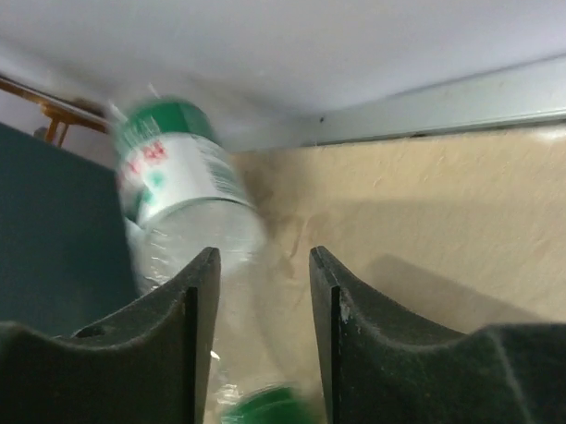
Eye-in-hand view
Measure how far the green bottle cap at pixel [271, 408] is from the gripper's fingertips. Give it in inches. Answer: About 2.3 in.
